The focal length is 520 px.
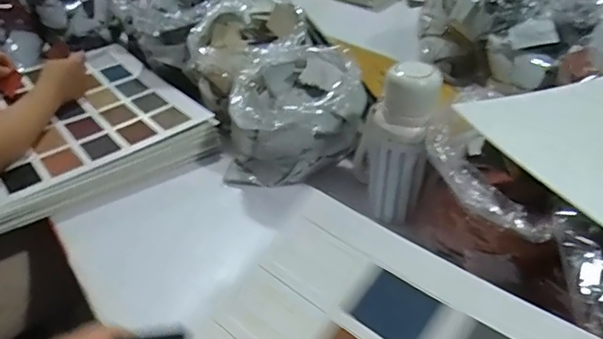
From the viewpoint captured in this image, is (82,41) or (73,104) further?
(82,41)

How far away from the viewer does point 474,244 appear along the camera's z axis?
0.576 metres

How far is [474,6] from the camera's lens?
1004mm

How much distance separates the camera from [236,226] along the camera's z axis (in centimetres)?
76.3

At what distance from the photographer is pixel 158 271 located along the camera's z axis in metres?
0.718

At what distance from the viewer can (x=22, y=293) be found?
0.818 m

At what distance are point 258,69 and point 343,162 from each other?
20.3 cm

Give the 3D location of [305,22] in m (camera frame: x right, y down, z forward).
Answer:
(0.006, -0.255, 0.895)

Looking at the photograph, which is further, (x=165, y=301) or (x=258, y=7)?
(x=258, y=7)

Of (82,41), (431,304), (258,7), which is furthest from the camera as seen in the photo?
(82,41)

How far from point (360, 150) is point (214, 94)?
0.961 feet

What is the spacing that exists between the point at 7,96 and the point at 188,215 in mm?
466

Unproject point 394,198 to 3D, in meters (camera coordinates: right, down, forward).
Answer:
(0.126, 0.039, 0.706)

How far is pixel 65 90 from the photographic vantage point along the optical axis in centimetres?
88.7

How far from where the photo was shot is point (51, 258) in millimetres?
857

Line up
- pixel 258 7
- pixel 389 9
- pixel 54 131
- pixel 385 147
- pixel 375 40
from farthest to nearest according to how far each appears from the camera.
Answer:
pixel 389 9 > pixel 375 40 > pixel 258 7 > pixel 54 131 > pixel 385 147

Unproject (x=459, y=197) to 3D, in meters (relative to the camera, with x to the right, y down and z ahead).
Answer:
(0.168, 0.030, 0.550)

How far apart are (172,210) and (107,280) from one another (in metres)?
0.138

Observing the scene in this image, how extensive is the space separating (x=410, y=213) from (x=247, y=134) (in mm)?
256

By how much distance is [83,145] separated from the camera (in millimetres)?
834

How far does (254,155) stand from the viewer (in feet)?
2.555

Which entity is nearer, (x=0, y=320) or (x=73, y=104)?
(x=0, y=320)

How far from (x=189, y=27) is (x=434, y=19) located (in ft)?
1.605
